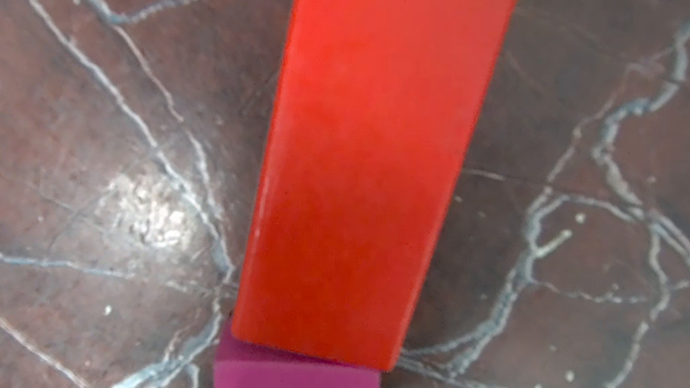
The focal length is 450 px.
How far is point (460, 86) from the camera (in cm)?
6.4
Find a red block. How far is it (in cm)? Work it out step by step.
Pixel: (393, 45)
Endpoints: (268, 137), (454, 183)
Span in pixels = √((454 - 268)² + (183 - 137)²) = 192 px
Real span ≈ 2.9 cm
Distance = focal length × real span / span in pixels = 450 × 2.9 / 192 = 6.8 cm
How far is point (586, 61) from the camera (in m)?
0.077
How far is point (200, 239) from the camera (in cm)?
9.0
